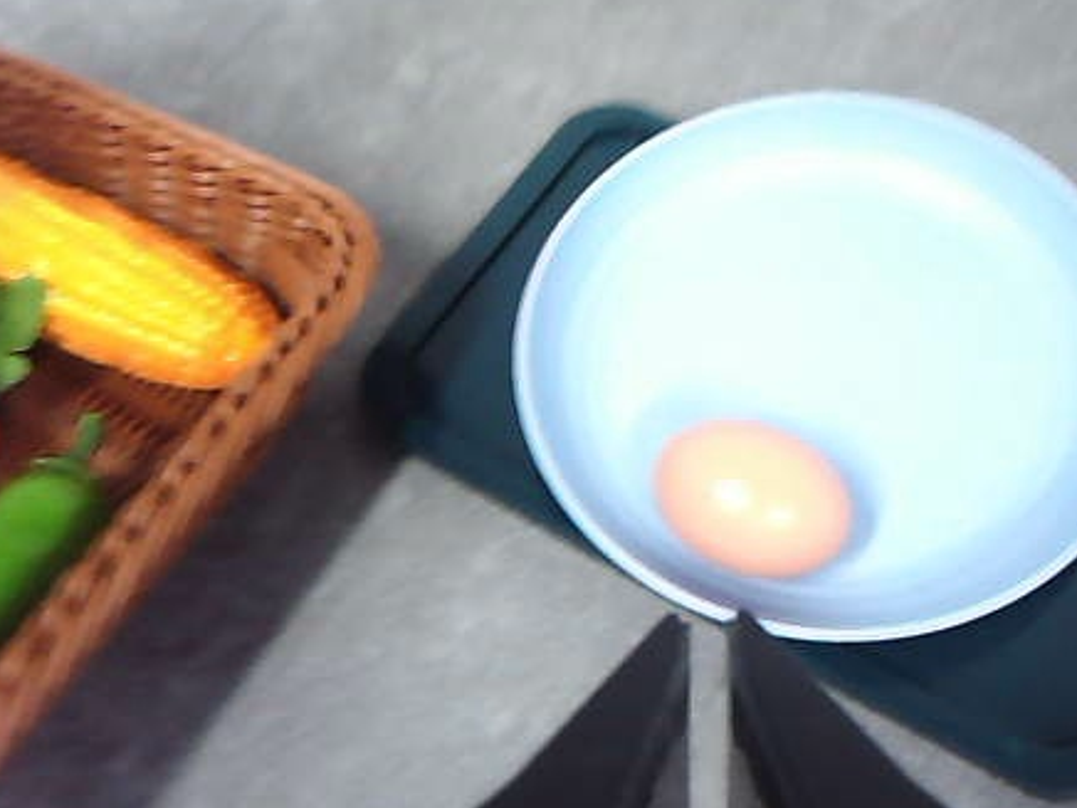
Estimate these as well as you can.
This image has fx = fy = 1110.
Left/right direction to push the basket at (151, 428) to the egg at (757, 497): right.
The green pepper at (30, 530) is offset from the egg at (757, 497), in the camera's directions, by 19.6 cm to the left, 0.8 cm down and 0.6 cm back.
